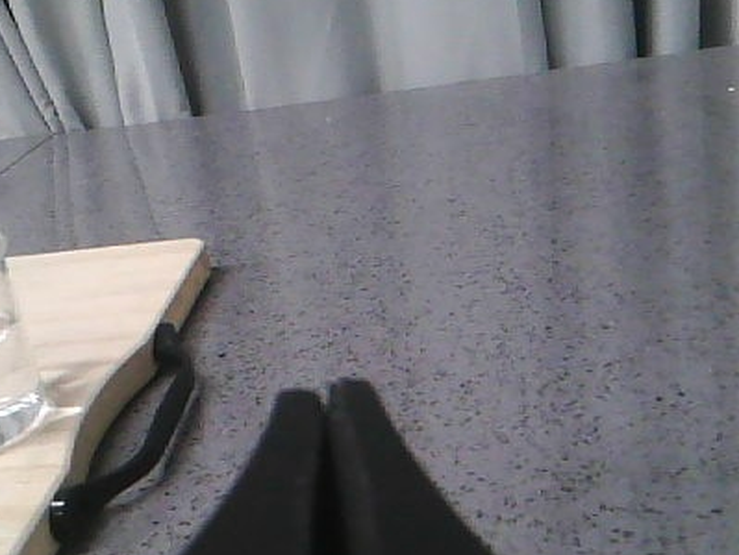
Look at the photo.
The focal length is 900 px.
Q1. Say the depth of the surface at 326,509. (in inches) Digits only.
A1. 3.7

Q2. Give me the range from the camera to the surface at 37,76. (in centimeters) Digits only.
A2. 74.1

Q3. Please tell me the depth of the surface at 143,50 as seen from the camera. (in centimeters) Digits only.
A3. 72.8

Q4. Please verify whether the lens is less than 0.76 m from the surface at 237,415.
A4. yes

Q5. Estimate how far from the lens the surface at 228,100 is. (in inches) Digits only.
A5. 30.0

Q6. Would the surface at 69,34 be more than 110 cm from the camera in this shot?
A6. no

